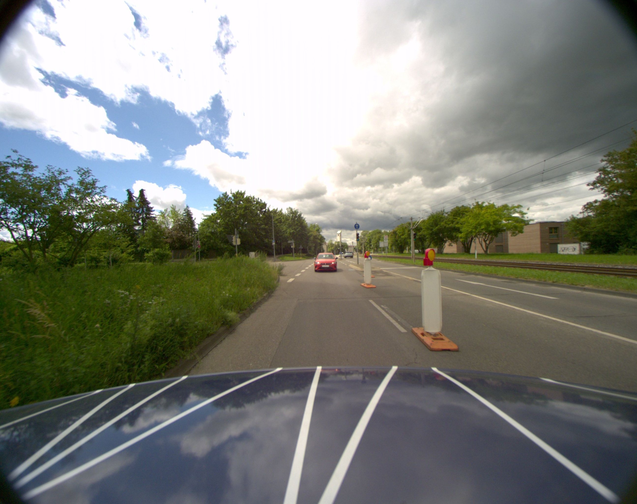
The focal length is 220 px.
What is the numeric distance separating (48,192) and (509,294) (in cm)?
1326

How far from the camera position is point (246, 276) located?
9075 mm

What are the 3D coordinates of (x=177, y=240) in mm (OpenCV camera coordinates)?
(-23752, -2266, 37395)

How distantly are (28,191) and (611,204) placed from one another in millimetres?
41450

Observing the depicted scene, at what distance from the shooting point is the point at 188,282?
6.20 m

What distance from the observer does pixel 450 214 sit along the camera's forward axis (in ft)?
121

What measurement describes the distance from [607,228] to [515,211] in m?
8.10

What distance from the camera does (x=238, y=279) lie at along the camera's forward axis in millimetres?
8391

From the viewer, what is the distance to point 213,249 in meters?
37.3

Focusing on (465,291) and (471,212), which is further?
(471,212)

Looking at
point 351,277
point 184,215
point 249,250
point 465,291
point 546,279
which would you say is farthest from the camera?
point 249,250

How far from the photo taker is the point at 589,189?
2747cm

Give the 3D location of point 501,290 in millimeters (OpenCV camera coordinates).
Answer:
(6902, 1360, 8501)

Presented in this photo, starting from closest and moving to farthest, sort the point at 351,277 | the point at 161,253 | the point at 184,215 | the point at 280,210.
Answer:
1. the point at 351,277
2. the point at 161,253
3. the point at 184,215
4. the point at 280,210

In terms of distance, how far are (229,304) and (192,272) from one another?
240cm

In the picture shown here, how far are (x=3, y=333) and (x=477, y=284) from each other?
1259 centimetres

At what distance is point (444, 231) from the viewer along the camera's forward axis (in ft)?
131

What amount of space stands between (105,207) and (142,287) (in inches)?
134

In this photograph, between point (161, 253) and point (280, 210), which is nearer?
point (161, 253)

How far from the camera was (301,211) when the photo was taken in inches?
2037

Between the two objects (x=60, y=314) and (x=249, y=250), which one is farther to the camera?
(x=249, y=250)

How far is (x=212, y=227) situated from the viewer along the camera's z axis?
121 ft

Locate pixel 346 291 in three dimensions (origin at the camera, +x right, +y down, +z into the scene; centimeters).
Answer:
(105, 147, 878)
